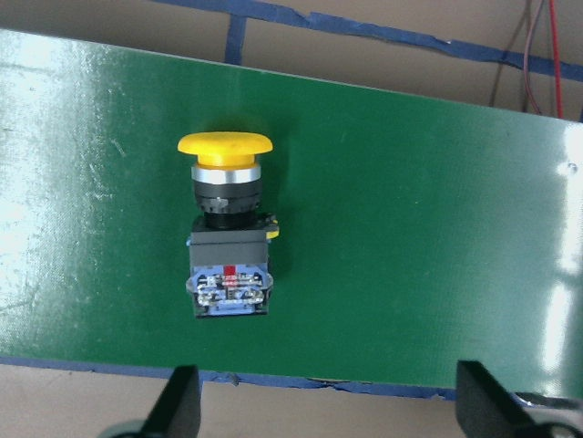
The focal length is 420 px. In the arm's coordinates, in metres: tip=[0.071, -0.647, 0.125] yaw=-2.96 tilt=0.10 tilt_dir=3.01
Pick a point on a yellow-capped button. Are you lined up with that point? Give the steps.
Yellow-capped button: pixel (219, 150)
Going straight down, the gripper lands at: (305, 317)
Error right in the image ≈ -0.036 m
Error up in the image ≈ 0.084 m
Image right, in the arm's axes = (cos(yaw), sin(yaw)) = (cos(-2.96), sin(-2.96)) = (-0.984, -0.181)
Image up, in the arm's axes = (-sin(yaw), cos(yaw)) = (0.181, -0.984)
Move = error right × image right + error up × image up = -0.036 × (-0.984, -0.181) + 0.084 × (0.181, -0.984) = (0.051, -0.076) m
New position = tip + move = (0.071, -0.647) + (0.051, -0.076) = (0.122, -0.723) m
Length of the move = √(0.051² + (-0.076)²) = 0.092 m
Lined up (within 0.02 m)? 0.092 ≥ 0.02, so no
